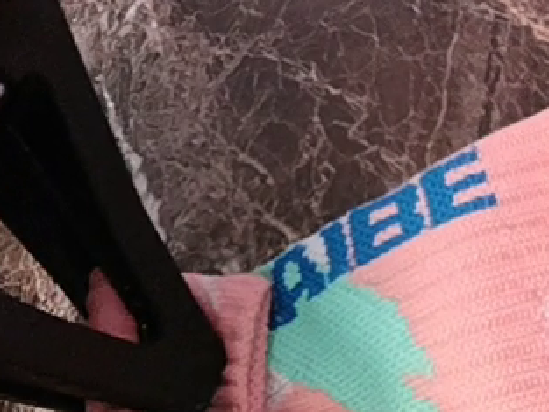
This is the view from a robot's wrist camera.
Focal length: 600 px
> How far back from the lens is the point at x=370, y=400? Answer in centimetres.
9.3cm
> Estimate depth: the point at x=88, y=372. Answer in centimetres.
8.4cm
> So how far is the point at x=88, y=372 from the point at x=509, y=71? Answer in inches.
3.9in
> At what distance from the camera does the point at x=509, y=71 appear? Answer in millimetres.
116mm
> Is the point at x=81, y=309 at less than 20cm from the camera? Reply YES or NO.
YES
